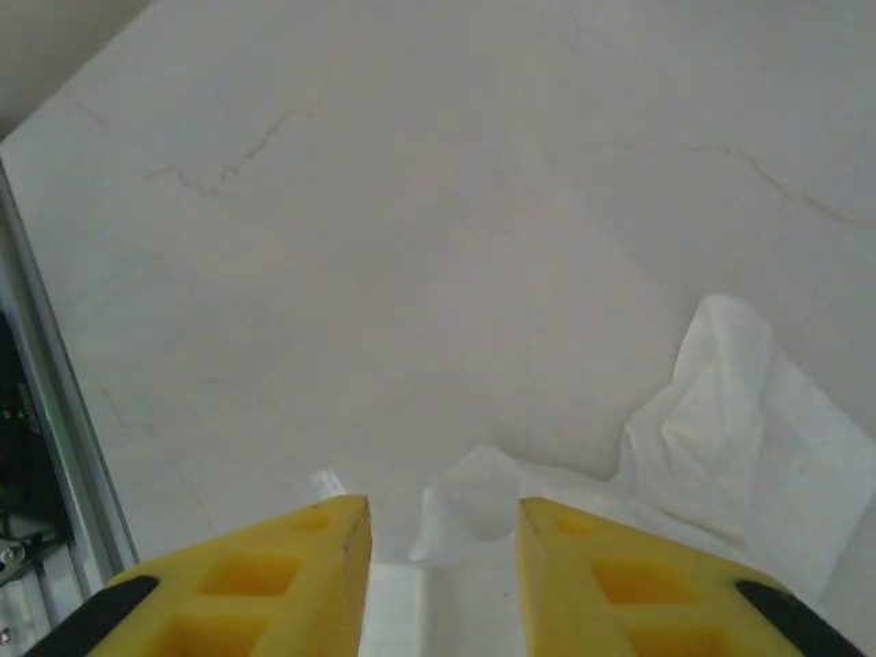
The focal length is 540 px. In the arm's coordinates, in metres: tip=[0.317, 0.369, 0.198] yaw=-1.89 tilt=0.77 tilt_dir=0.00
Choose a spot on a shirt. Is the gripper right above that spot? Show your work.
Shirt: pixel (482, 509)
Where the gripper would land: (543, 489)
Offset right in the picture ≈ -0.023 m
Offset up in the picture ≈ -0.009 m
Picture right, in the arm's axes = (cos(yaw), sin(yaw)) = (cos(-1.89), sin(-1.89)) = (-0.314, -0.949)
Picture up, in the arm's axes = (-sin(yaw), cos(yaw)) = (0.949, -0.314)
Move = offset right · picture right + offset up · picture up = -0.023 · (-0.314, -0.949) + (-0.009) · (0.949, -0.314) = (-0.001, 0.025) m
Target = tip + move = (0.317, 0.369) + (-0.001, 0.025) = (0.316, 0.394) m
Length of the move = √((-0.001)² + 0.025²) = 0.025 m
Lined up (within 0.02 m)? 0.025 ≥ 0.02, so no
